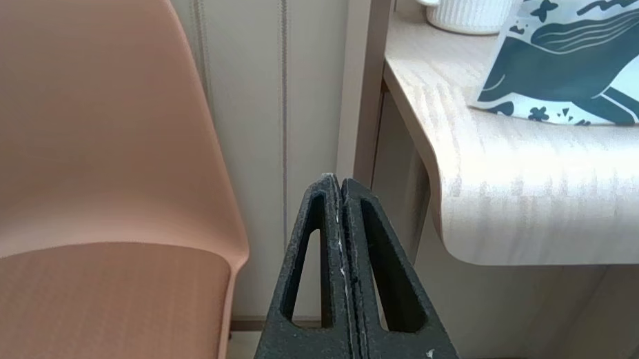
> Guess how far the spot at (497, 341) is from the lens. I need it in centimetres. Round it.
92cm
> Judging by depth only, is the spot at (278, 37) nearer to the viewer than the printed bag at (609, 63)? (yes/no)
No
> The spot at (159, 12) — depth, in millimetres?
520mm
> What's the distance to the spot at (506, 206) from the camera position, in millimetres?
281mm
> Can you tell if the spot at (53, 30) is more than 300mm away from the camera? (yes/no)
Yes
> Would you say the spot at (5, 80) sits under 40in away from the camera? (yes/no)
Yes
